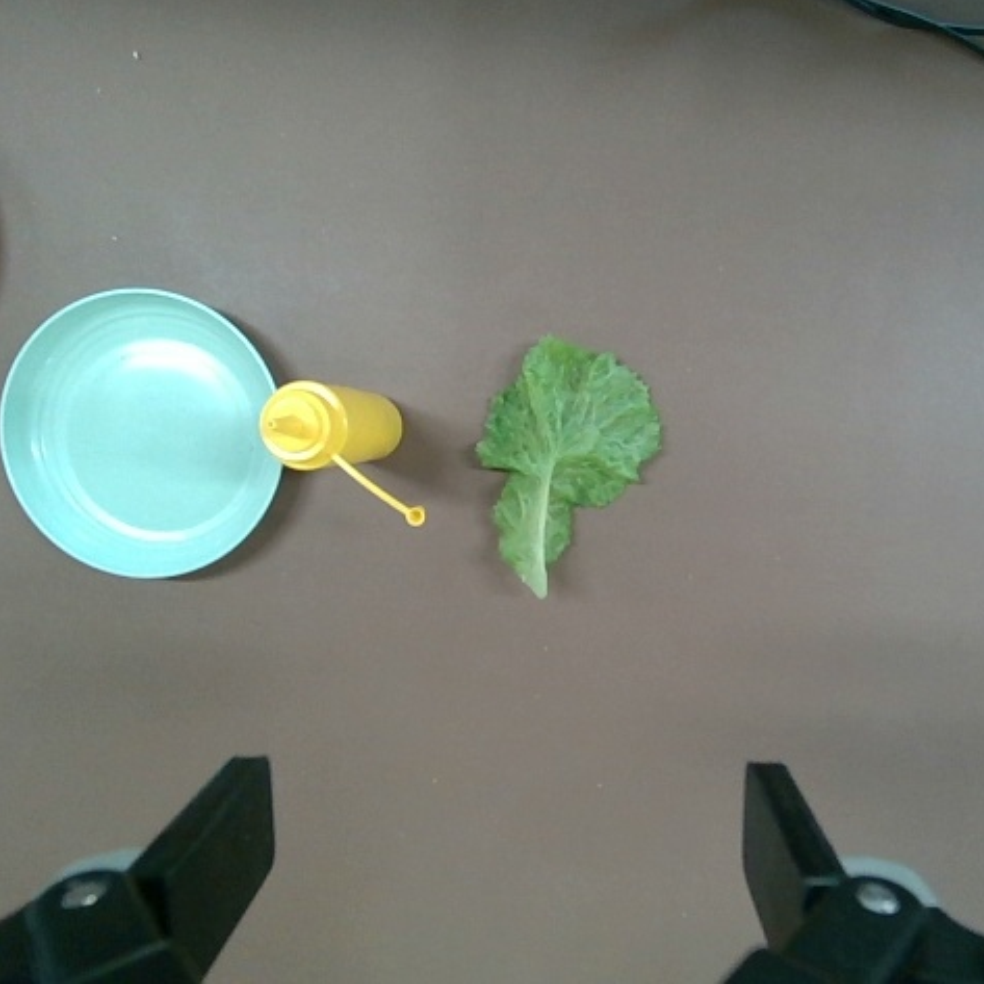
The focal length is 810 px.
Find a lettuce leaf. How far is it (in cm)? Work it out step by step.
Position in the image: (562, 452)
Edge pixels: (495, 526), (622, 364)
Size in pixels = √((622 − 495)² + (526 − 364)²) = 206 px
Real size ≈ 14.2 cm
Depth = focal length × real size ÷ size in pixels = 810 × 14.2 ÷ 206 = 55.8 cm
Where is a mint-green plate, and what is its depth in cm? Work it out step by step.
Position in the image: (140, 431)
Edge pixels: (140, 290), (140, 577)
Size in pixels = 577 − 290 = 287 px
Real size ≈ 19.9 cm
Depth = focal length × real size ÷ size in pixels = 810 × 19.9 ÷ 287 = 56.2 cm
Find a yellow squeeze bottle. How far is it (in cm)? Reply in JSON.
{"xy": [329, 427], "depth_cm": 42.1}
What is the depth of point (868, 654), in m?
0.58
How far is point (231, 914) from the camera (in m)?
0.13
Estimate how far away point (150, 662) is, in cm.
58.8
